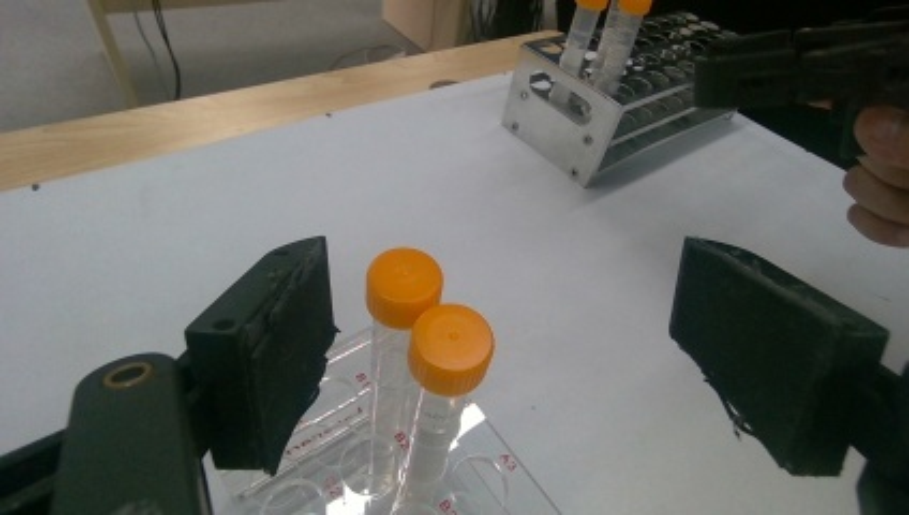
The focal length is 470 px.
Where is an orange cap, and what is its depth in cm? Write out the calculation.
Position in the image: (449, 357)
Opposite edges: (452, 305), (452, 395)
Apparent span = 395 - 305 = 90 px
True span ~ 2.2 cm
Depth = focal length * true span / apparent span = 470 * 2.2 / 90 = 11.5 cm
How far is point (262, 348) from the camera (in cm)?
6.7
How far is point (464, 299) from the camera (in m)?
0.274
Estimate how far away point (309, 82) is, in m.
0.454
